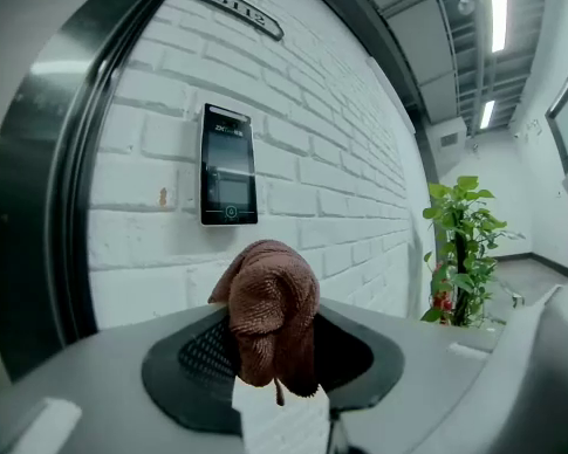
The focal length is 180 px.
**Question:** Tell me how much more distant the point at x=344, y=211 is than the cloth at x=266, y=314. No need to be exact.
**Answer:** 35 cm.

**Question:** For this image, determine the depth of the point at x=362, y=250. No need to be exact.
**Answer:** 48 cm.

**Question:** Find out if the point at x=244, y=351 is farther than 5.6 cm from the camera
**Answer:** Yes.

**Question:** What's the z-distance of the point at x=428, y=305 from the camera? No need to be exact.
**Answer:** 170 cm.

